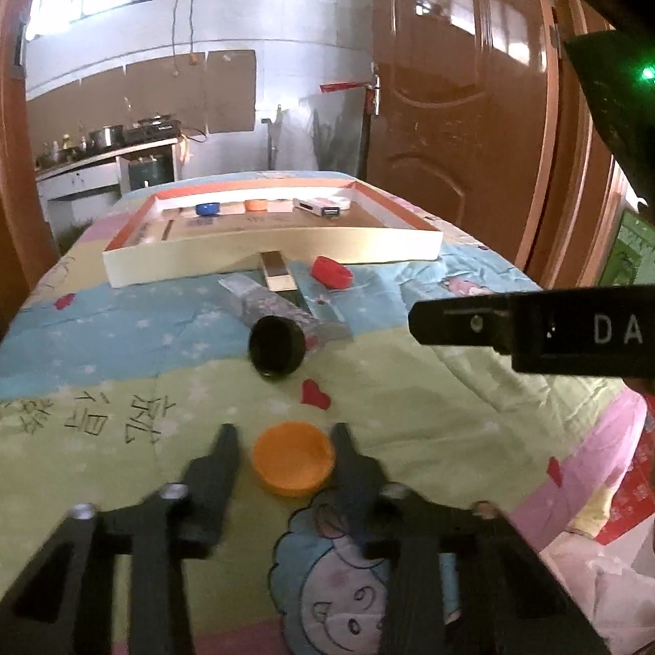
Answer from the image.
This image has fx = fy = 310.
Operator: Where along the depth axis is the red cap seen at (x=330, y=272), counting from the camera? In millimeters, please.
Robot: 214 mm.
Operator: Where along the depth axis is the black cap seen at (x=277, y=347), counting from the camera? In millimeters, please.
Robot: 151 mm.
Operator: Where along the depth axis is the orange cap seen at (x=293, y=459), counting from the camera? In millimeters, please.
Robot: 110 mm.
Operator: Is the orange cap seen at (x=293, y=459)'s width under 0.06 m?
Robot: Yes.
